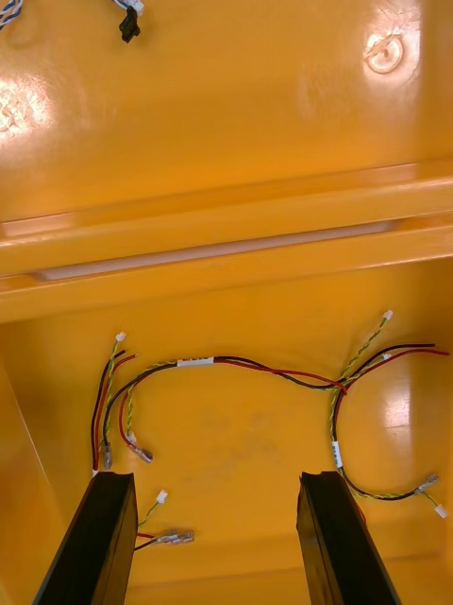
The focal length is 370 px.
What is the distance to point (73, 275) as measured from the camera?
6.40 inches

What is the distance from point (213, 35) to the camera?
0.185 m

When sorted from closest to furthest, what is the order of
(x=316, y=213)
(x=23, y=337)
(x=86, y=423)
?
(x=316, y=213) < (x=23, y=337) < (x=86, y=423)

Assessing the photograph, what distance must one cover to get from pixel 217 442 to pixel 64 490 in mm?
123

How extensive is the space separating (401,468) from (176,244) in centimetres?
24.4

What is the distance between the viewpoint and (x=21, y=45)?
0.186 m

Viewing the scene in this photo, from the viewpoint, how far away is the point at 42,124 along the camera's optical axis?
0.198m

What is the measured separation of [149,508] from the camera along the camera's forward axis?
28.3 cm

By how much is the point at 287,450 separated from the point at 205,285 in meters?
0.166

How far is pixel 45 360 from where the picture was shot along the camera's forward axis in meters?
0.243

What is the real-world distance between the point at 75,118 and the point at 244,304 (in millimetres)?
140

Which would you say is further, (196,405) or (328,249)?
(196,405)

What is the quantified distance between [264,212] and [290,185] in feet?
0.186

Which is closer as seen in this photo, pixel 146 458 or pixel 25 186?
pixel 25 186

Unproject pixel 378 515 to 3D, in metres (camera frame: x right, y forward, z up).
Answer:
(0.126, 0.289, -0.168)

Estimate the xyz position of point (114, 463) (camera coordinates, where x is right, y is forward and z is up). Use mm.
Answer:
(-75, 268, -117)

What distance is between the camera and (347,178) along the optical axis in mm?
189

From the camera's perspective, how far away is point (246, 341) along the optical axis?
9.44 inches

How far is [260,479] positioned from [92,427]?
0.128m

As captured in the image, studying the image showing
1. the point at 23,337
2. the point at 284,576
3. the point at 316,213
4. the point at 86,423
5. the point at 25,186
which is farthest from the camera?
the point at 284,576

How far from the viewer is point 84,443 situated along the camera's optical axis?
10.37 inches

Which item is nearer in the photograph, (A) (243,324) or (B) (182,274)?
(B) (182,274)

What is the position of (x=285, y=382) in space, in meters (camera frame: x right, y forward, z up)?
(0.045, 0.250, -0.054)
